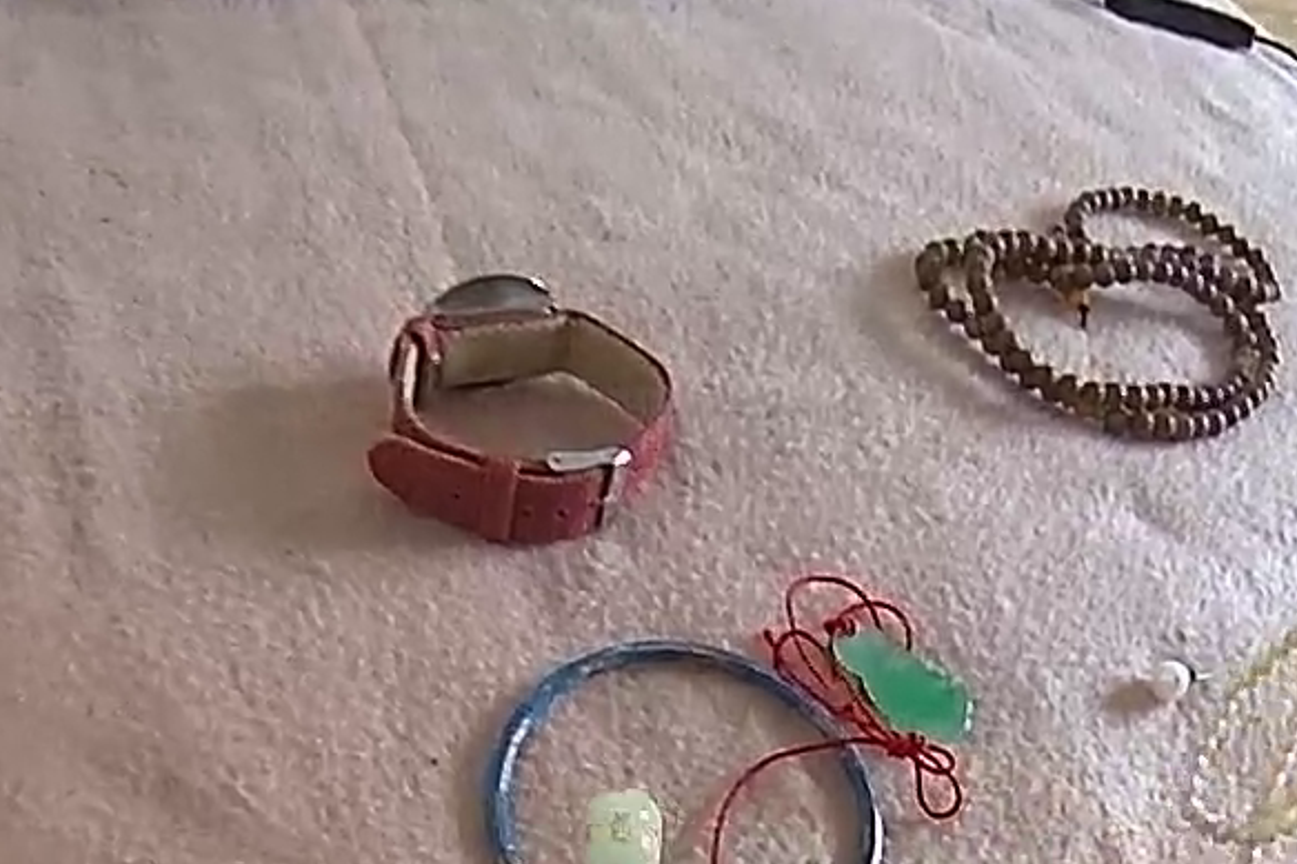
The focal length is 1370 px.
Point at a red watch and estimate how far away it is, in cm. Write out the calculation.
Pixel: (494, 327)
Edge pixels: (393, 347), (634, 490)
Size in the image = sqrt((634 - 393)^2 + (490 - 347)^2) = 280 px
Real size: about 5.9 cm
Distance = focal length * real size / size in the image = 1370 * 5.9 / 280 = 28.9 cm
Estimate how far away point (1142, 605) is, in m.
0.288
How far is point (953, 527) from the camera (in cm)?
29.2
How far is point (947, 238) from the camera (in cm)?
35.6
